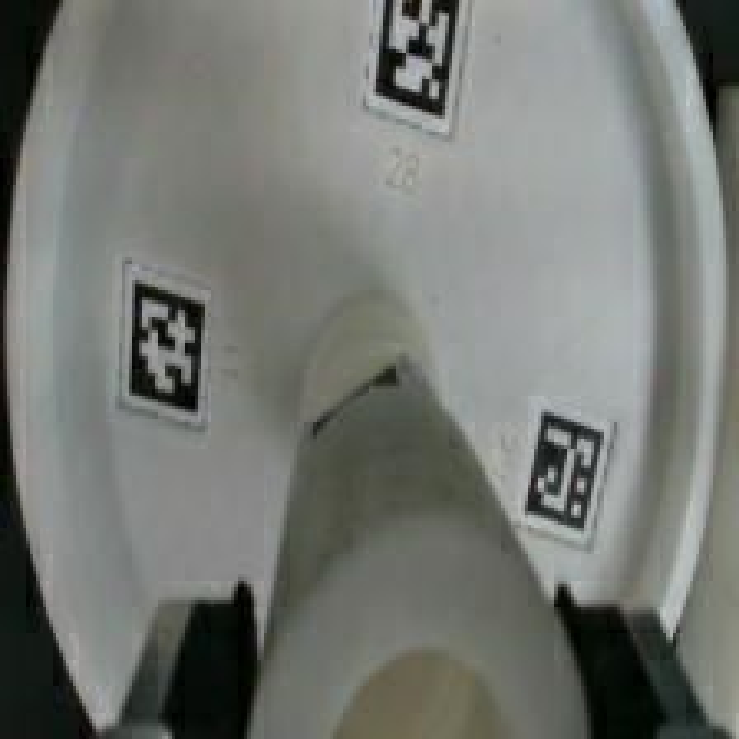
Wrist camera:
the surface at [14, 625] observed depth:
0.17 metres
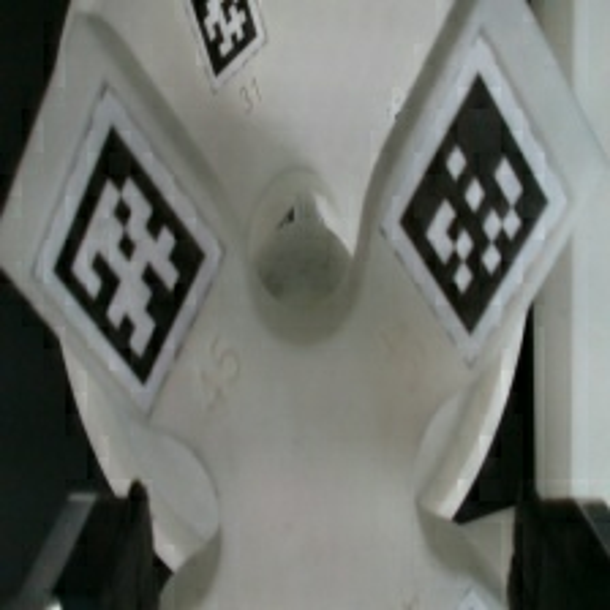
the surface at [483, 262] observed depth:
0.08 metres
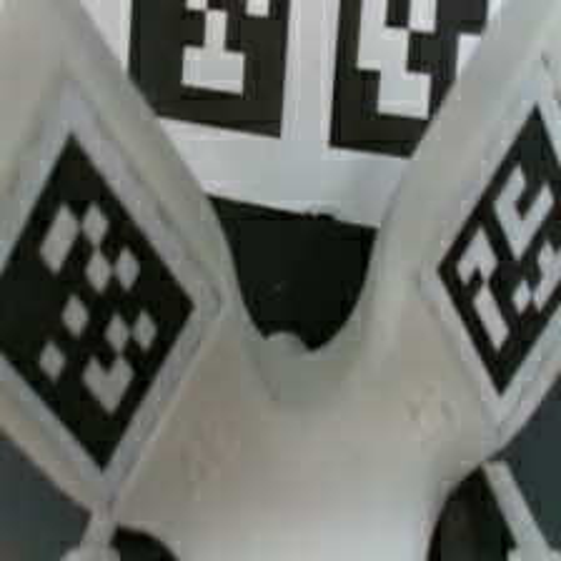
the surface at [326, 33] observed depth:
0.11 metres
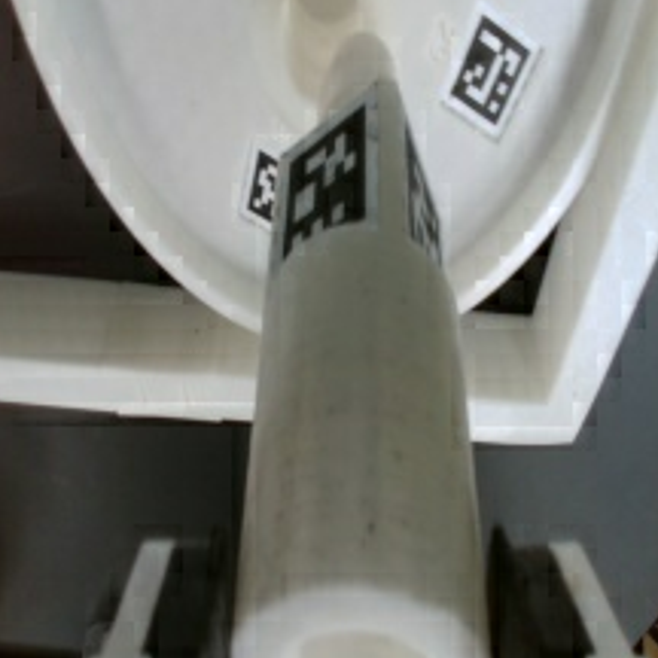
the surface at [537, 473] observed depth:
0.29 metres
